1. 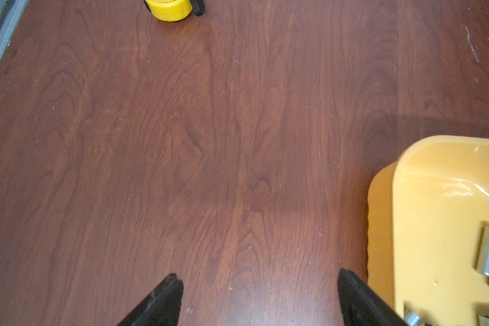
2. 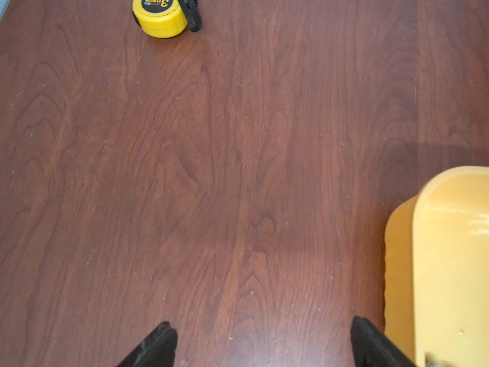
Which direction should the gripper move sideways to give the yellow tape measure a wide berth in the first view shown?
Right
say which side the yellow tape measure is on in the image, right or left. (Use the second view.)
Left
